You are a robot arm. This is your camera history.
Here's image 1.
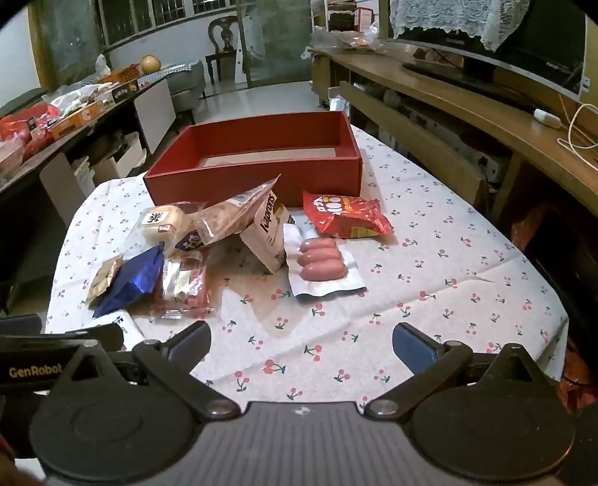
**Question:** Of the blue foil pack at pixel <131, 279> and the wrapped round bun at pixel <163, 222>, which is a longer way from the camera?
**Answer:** The wrapped round bun.

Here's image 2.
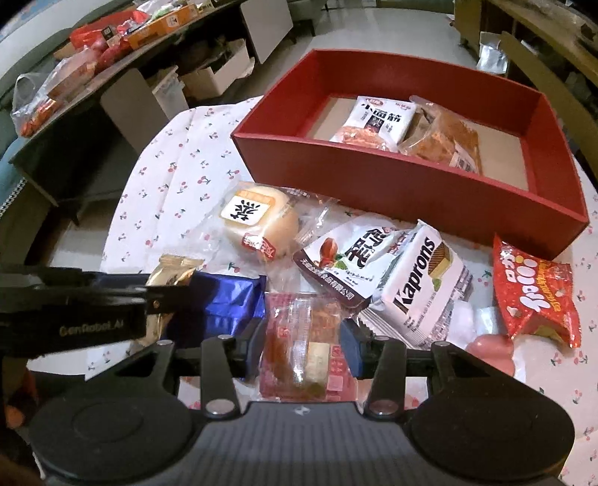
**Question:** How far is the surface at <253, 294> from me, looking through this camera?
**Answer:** Approximately 197 mm.

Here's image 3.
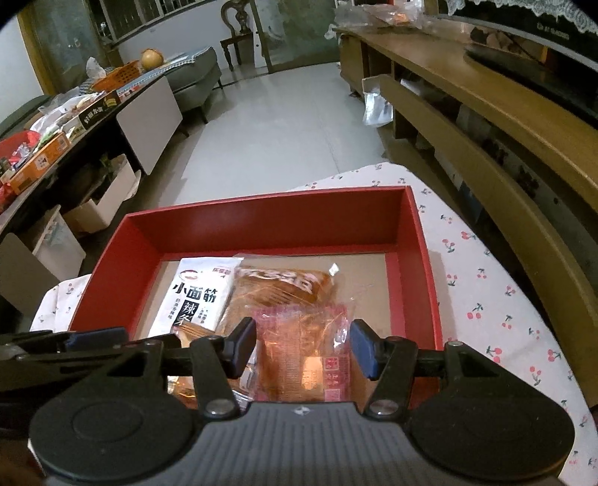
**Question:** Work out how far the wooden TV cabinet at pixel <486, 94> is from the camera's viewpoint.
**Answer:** Approximately 216 mm.

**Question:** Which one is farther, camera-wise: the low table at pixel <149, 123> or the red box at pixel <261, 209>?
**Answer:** The low table.

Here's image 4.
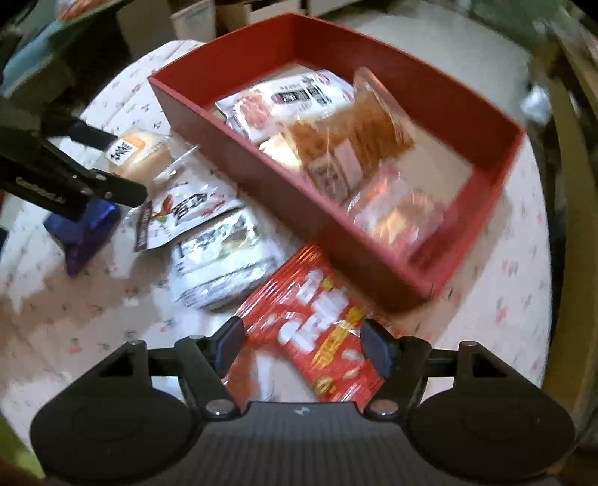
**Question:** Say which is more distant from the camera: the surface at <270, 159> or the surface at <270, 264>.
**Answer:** The surface at <270, 264>.

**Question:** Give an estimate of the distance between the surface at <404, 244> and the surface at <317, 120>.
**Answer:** Approximately 102 mm.

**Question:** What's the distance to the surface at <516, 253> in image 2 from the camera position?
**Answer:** Approximately 159 mm.

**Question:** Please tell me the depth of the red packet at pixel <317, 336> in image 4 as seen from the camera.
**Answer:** Approximately 146 mm.

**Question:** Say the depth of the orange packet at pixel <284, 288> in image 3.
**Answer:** Approximately 210 mm.

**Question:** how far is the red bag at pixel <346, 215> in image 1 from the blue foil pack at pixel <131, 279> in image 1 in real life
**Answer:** Approximately 236 mm.

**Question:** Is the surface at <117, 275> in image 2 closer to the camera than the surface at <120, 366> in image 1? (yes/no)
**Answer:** No.

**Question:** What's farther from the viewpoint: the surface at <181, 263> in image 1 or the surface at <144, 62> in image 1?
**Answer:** The surface at <144, 62> in image 1.

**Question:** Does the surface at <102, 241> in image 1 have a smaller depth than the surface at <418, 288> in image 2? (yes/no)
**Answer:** No.

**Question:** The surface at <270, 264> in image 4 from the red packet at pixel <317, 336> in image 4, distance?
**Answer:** Approximately 57 mm.

